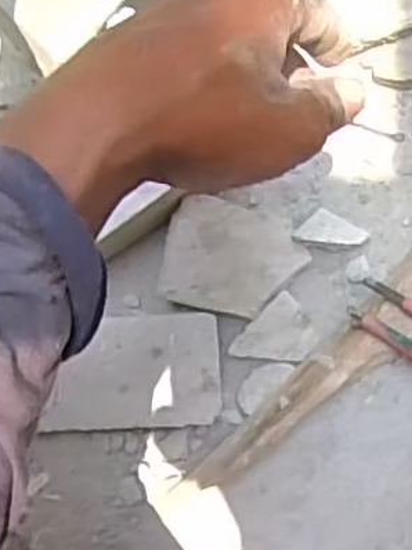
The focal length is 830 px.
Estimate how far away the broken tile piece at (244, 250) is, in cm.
55.7
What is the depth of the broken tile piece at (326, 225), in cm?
57.7
